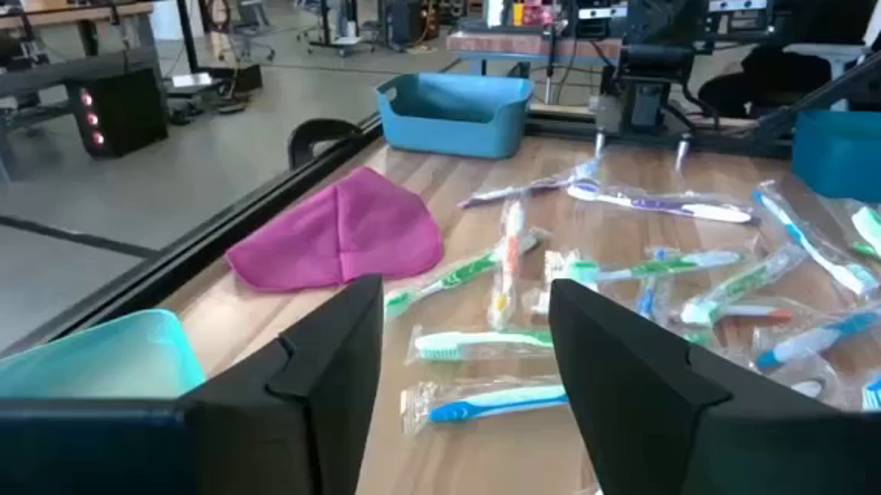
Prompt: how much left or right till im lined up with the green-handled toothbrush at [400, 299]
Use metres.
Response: left 0.028 m

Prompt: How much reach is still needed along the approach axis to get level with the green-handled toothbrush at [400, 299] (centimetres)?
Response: ~24.3 cm

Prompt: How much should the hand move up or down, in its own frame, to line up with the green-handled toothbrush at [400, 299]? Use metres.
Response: down 0.130 m

